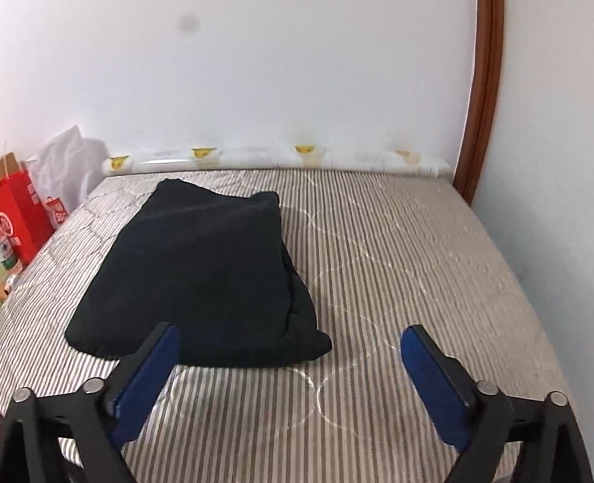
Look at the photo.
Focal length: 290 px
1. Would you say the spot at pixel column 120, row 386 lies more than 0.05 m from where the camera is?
Yes.
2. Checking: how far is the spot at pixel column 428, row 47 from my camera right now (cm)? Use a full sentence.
The distance from the camera to the spot at pixel column 428, row 47 is 50.6 cm.
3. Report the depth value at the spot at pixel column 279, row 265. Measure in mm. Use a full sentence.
The camera is separated from the spot at pixel column 279, row 265 by 320 mm.
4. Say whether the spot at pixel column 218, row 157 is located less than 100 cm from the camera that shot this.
Yes.
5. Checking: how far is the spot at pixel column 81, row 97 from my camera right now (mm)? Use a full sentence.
The spot at pixel column 81, row 97 appears at a camera distance of 539 mm.
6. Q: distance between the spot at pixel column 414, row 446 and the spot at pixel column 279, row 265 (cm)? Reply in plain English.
Straight-line distance, the spot at pixel column 414, row 446 to the spot at pixel column 279, row 265: 24.4 cm.
